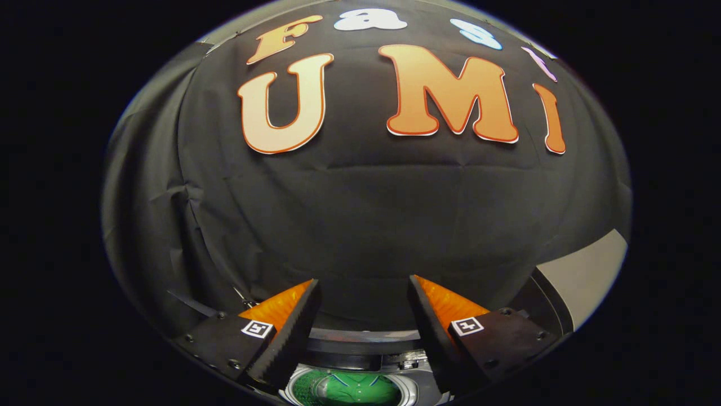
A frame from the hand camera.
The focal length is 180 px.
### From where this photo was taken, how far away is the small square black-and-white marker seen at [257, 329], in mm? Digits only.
62

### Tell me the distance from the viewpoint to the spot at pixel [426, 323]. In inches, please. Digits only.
3.5

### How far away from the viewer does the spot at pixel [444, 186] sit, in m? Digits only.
0.396

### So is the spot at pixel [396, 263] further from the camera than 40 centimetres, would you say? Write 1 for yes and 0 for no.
1

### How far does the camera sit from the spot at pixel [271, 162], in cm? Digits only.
42.8

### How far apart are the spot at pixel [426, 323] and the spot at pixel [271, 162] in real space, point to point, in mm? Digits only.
496

